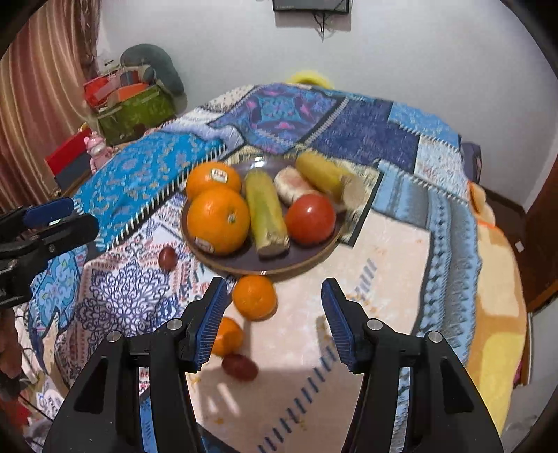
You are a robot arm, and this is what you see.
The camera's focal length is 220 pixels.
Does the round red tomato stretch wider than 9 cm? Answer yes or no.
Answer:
No.
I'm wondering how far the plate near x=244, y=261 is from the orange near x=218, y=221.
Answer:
Roughly 4.9 cm.
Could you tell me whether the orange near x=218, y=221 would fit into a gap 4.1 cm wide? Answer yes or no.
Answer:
No.
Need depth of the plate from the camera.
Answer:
Roughly 20.5 cm.
